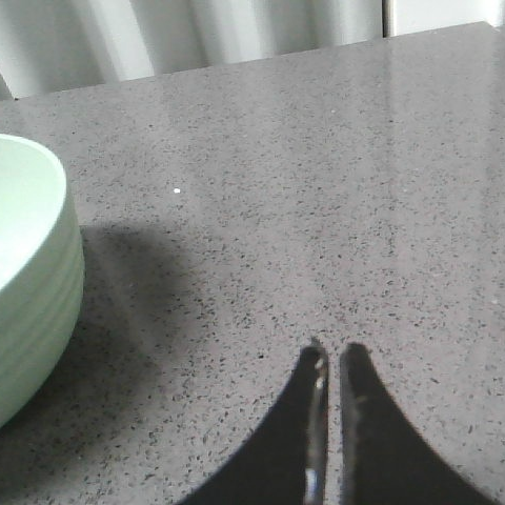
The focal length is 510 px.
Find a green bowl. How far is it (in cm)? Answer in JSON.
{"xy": [26, 334], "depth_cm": 20.7}
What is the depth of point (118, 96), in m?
0.555
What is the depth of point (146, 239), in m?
0.357
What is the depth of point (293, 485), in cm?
6.5
